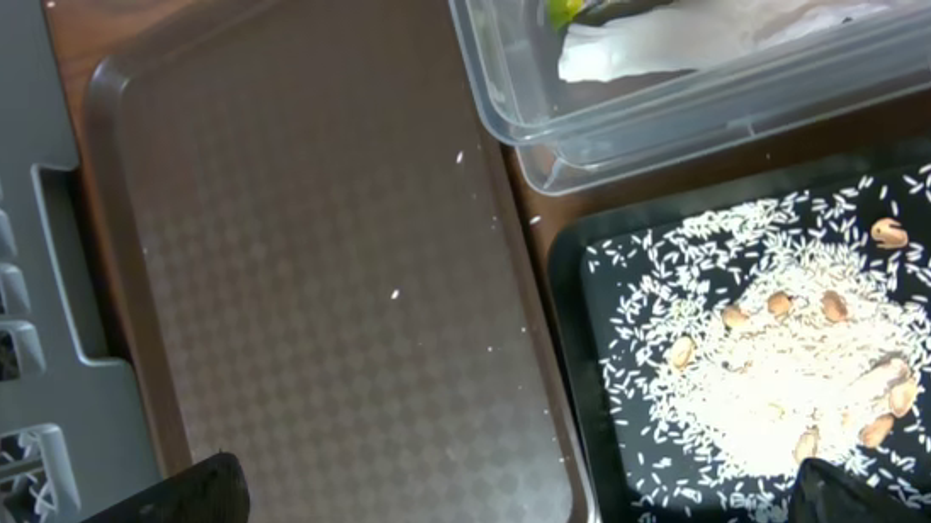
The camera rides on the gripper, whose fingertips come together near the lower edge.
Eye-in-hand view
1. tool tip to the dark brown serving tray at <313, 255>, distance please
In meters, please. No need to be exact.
About 0.30m.
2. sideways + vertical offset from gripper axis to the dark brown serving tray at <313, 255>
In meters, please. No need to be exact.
Left by 0.13m and down by 0.05m.
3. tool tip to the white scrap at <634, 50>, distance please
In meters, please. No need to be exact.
About 0.25m.
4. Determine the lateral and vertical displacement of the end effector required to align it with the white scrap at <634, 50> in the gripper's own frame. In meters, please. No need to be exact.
Right by 0.06m and up by 0.07m.
